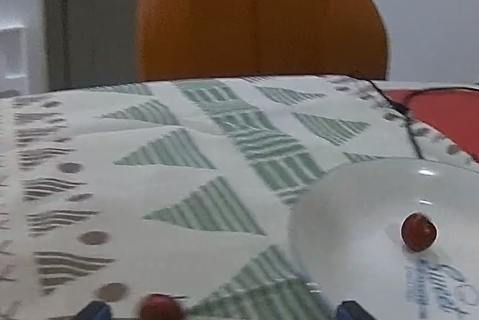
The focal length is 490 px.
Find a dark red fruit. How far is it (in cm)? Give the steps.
Pixel: (163, 317)
Endpoints: (139, 316), (184, 316)
Size in the image = 184 - 139 = 45 px
True size ≈ 2.2 cm
Distance from the camera = focal length · true size / size in the image = 490 · 2.2 / 45 = 24.0 cm
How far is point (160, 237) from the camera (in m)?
0.31
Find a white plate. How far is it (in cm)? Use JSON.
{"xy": [452, 288], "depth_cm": 27.7}
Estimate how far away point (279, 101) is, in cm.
50.9
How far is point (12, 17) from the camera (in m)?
1.45
